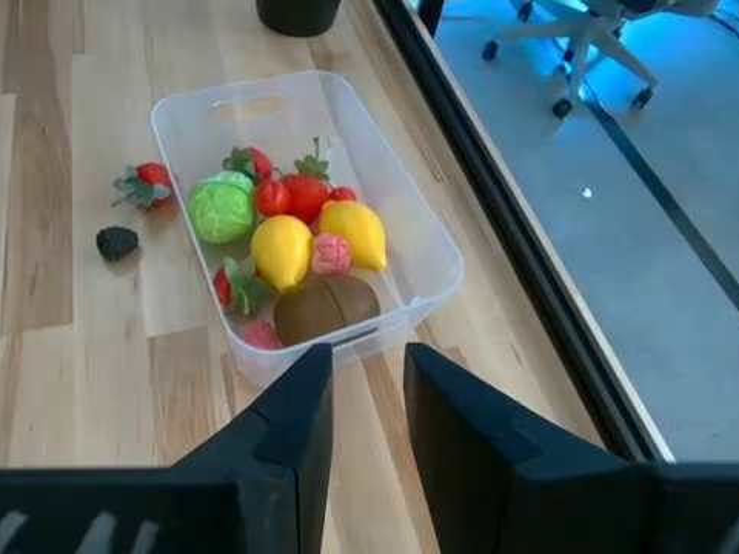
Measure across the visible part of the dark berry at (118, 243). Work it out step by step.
Physical span ≈ 2.7 cm
Opposite edges: (96, 243), (139, 243)
Span in pixels = 139 − 96 = 43 px
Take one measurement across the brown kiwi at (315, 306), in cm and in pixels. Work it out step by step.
Physical span ≈ 6.4 cm
Opposite edges: (274, 323), (369, 286)
Span in pixels = √((369 − 274)² + (323 − 286)²) = 102 px
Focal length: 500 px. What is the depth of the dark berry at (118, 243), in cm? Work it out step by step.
Depth = focal length × physical span ÷ span in pixels = 500 × 2.7 ÷ 43 = 31.4 cm
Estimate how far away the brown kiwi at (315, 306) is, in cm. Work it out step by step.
Depth = focal length × physical span ÷ span in pixels = 500 × 6.4 ÷ 102 = 31.4 cm
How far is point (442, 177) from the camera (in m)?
0.425
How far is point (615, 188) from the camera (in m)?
1.675
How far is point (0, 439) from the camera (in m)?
0.279
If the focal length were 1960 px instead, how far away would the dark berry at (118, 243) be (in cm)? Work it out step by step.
Depth = focal length × physical span ÷ span in pixels = 1960 × 2.7 ÷ 43 = 123.1 cm
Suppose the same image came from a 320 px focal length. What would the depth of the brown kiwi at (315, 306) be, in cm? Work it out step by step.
Depth = focal length × physical span ÷ span in pixels = 320 × 6.4 ÷ 102 = 20.1 cm
